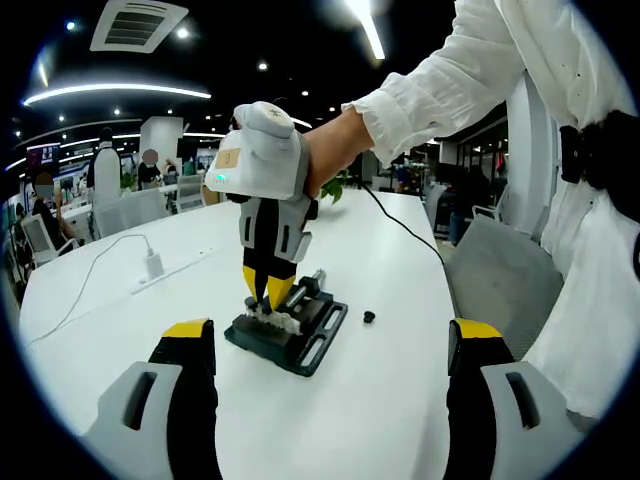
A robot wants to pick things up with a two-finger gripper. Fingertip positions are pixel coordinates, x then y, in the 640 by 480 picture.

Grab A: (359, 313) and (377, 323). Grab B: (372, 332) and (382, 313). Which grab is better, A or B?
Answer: A

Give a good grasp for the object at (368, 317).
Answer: [[356, 321], [381, 318]]

